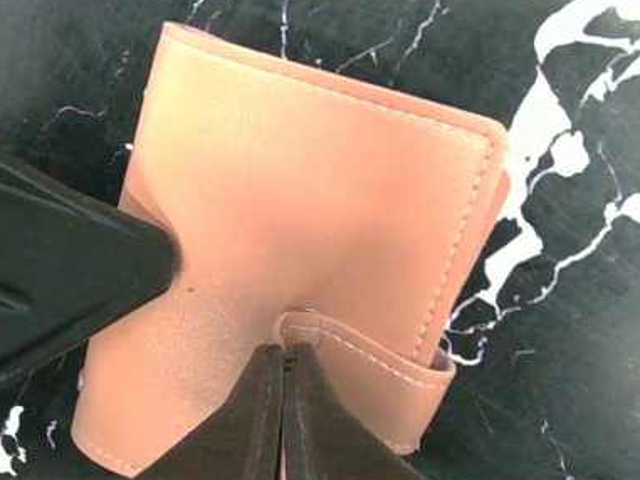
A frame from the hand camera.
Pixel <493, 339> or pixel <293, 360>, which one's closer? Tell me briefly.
Depth-wise, of pixel <293, 360> and pixel <493, 339>, the nearer is pixel <293, 360>.
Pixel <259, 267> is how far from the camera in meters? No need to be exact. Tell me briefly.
The scene depth at pixel <259, 267> is 0.15 meters.
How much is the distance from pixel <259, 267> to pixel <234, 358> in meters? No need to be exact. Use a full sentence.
Taking depth into account, pixel <259, 267> and pixel <234, 358> are 0.02 meters apart.
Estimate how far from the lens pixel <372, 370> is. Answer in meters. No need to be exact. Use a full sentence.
Relative to the camera, pixel <372, 370> sits at a depth of 0.15 meters.
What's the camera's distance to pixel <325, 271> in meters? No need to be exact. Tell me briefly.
The z-distance from the camera to pixel <325, 271> is 0.15 meters.
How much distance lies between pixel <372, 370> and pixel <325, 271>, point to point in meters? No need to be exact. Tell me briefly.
Going straight from pixel <372, 370> to pixel <325, 271> covers 0.02 meters.
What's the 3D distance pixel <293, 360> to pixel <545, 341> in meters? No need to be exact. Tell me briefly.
The distance from pixel <293, 360> to pixel <545, 341> is 0.06 meters.
